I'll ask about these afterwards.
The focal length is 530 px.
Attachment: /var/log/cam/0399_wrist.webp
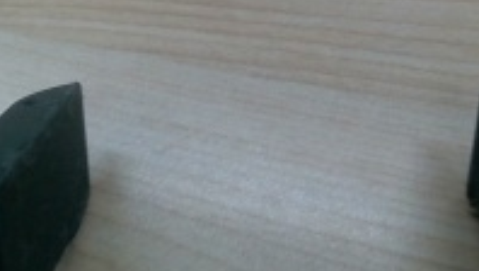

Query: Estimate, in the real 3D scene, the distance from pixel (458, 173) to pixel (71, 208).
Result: It comes to 74 millimeters.
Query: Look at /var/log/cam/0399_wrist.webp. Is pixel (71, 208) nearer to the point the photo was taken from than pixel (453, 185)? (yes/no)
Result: yes
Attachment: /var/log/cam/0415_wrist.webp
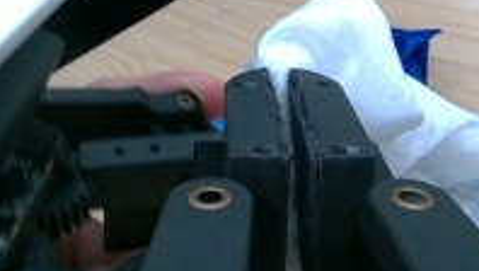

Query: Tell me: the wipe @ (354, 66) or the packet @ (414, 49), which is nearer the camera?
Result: The wipe is closest.
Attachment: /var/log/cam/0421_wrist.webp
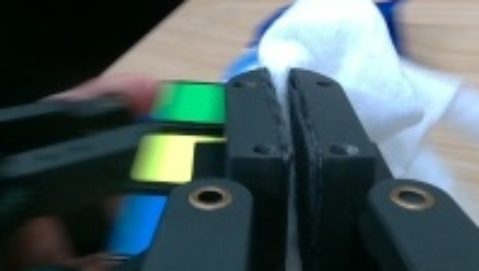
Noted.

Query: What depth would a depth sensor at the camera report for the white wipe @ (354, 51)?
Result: I'd say 124 millimeters.
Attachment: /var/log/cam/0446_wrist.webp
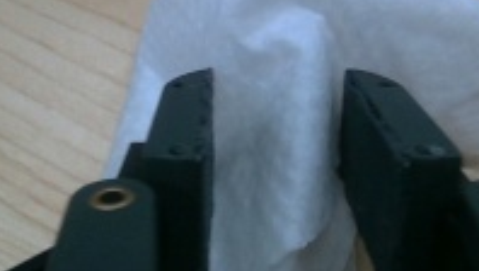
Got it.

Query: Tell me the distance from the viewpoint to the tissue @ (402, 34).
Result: Somewhere near 99 millimeters.
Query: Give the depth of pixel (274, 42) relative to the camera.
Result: 97 millimeters from the camera.
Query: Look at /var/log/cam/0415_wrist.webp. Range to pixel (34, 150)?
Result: Maybe 135 millimeters.
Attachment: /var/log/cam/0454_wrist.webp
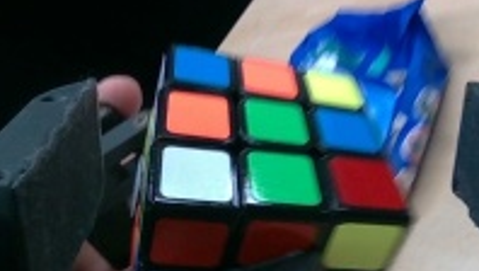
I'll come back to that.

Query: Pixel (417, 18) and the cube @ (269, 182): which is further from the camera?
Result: Pixel (417, 18), I'd say.
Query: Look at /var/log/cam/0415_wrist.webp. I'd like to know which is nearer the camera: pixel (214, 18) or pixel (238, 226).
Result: Pixel (238, 226).
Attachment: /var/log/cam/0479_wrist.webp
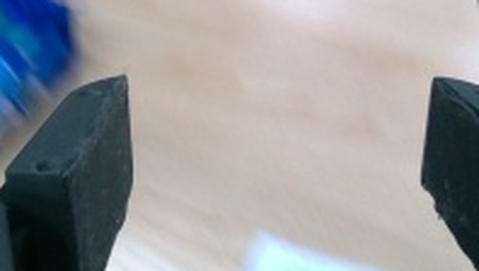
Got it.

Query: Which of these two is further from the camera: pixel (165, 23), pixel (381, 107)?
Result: Pixel (165, 23), it's more distant.
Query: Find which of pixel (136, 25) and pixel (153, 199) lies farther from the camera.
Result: I'd go with pixel (136, 25).
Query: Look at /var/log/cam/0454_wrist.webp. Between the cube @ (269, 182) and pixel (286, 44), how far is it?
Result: Around 386 millimeters, point to point.
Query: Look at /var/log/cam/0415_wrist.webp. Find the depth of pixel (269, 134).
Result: I'd say 82 millimeters.
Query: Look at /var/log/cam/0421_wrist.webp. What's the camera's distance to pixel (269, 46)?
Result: Close to 122 millimeters.
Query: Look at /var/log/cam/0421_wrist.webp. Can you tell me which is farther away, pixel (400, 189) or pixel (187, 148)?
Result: I think pixel (187, 148).
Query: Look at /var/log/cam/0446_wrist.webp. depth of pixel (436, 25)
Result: Looks like 98 millimeters.
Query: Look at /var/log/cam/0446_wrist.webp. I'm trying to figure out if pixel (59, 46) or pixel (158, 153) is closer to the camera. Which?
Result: Pixel (158, 153) is closer to the camera.
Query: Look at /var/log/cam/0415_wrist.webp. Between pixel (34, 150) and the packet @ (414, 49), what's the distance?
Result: Somewhere around 241 millimeters.
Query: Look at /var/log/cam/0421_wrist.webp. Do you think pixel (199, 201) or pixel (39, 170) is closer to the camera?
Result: Pixel (199, 201) is nearer the lens.
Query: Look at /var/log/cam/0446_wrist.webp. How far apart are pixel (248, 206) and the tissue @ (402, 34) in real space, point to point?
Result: That's roughly 44 millimeters.
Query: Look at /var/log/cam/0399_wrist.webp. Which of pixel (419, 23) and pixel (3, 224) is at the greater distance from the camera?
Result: Pixel (419, 23) is farther.
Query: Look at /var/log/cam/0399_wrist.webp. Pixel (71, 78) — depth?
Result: About 115 millimeters.
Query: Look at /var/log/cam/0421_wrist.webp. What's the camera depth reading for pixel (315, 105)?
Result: It's 89 millimeters away.
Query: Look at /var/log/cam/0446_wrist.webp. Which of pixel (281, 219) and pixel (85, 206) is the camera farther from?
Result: Pixel (281, 219) lies farther out.
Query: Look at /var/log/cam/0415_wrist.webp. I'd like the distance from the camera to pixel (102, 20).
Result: Close to 1122 millimeters.
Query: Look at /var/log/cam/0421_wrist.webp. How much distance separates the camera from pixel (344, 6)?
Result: 131 millimeters, roughly.
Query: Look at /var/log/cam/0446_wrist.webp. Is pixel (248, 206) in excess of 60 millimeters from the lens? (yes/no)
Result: yes
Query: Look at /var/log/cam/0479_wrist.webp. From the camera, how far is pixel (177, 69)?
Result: Estimated at 339 millimeters.
